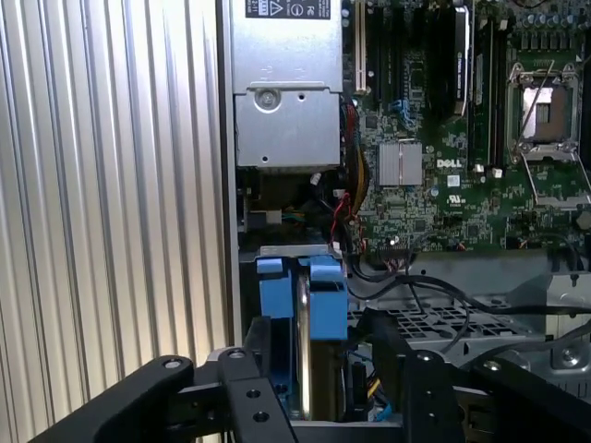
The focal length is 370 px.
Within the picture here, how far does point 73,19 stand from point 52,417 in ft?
1.37

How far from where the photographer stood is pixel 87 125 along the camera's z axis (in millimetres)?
368

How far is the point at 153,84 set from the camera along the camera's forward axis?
36.9cm

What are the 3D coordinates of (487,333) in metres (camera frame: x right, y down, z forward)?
(0.171, 0.097, 0.324)

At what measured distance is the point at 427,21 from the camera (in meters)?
0.36

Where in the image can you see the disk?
(305, 305)

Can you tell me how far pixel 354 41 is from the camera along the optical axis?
0.35 meters

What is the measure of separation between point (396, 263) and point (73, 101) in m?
0.37

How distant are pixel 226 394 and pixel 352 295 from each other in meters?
0.31

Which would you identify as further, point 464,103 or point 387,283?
point 387,283

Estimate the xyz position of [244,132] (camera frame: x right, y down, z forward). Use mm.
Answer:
(-31, -56, 218)

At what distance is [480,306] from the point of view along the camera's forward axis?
1.200 feet

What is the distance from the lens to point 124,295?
0.39m

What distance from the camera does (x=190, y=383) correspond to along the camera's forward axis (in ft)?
0.34

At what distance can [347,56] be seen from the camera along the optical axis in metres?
0.36

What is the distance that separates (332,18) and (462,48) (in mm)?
143

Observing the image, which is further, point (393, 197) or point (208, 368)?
point (393, 197)

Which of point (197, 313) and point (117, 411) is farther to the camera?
point (197, 313)
